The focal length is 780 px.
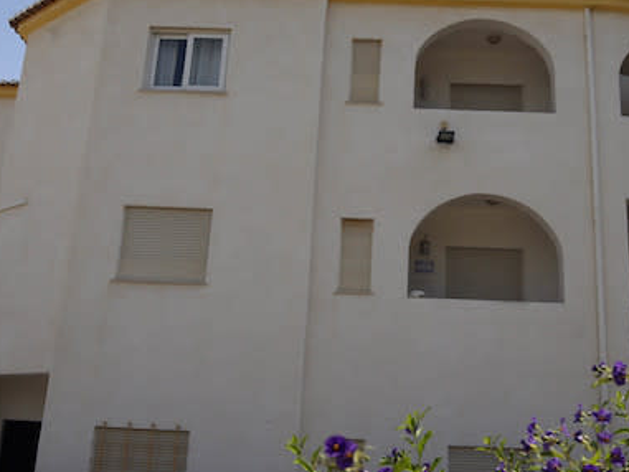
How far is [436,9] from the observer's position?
47.1 feet

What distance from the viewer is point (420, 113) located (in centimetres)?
1383

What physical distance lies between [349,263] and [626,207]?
4934 millimetres

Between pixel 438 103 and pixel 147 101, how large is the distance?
573 cm

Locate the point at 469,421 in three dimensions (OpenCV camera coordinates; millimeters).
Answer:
(2501, 2928, 12464)

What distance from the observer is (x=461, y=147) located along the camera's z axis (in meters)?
13.6

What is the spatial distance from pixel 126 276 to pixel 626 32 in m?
10.1

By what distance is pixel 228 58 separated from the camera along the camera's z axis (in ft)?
46.6

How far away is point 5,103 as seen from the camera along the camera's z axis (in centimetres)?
1892

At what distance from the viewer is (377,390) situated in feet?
41.6

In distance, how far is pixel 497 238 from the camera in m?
14.7

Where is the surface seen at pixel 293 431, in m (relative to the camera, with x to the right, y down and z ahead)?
(-0.31, 3.06, 12.54)

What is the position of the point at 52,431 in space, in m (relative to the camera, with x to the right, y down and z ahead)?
(-4.16, 3.09, 12.87)

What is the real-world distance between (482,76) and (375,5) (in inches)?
111

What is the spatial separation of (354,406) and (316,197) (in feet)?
11.7

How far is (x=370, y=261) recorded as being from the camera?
13.3 metres

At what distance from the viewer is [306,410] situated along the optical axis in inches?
500
